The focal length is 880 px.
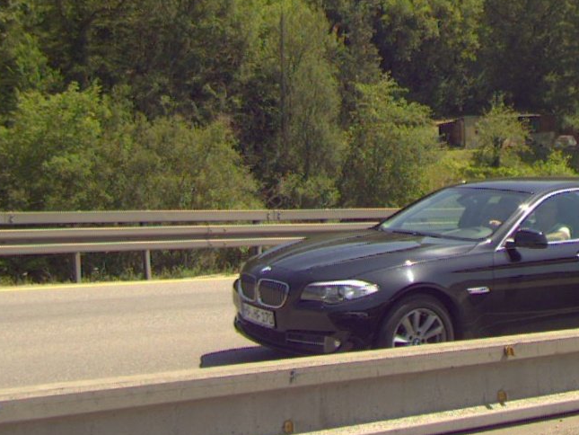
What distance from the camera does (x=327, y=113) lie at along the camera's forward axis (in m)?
64.0

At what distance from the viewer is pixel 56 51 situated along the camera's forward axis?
61999 mm

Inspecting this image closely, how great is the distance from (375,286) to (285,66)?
53068 mm

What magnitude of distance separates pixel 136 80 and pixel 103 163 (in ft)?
84.9

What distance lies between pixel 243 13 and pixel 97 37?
1417cm

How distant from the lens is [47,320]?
871 cm

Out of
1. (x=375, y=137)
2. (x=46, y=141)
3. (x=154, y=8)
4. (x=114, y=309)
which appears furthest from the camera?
(x=154, y=8)

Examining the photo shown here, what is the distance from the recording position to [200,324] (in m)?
8.43

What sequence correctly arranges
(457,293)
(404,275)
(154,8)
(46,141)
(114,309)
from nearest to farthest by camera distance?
(457,293)
(404,275)
(114,309)
(46,141)
(154,8)

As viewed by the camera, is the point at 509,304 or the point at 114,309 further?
the point at 114,309

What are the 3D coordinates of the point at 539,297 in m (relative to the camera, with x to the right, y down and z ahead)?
(1.95, 0.60, 6.86)

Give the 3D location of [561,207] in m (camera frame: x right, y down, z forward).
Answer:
(2.69, -0.10, 8.69)

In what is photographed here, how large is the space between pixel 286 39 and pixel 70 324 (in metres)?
55.4

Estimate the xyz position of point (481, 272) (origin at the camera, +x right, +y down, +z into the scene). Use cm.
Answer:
(146, 40, 669)

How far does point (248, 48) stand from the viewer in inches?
2502

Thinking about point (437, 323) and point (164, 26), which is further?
point (164, 26)

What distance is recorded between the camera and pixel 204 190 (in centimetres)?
4725

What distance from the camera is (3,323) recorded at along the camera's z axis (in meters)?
8.39

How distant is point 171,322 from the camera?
8.59 meters

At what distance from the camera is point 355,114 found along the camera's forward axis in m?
63.2

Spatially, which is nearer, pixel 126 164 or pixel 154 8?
pixel 126 164

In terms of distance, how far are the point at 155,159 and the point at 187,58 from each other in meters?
13.5

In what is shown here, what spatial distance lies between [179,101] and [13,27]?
12545 mm
